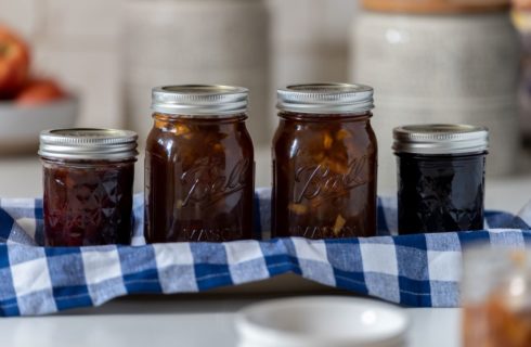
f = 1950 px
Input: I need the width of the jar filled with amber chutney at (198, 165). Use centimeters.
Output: For the jar filled with amber chutney at (198, 165), the width is 8.2 cm.
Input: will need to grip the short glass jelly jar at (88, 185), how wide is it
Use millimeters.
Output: To grasp the short glass jelly jar at (88, 185), the gripper must open about 68 mm.
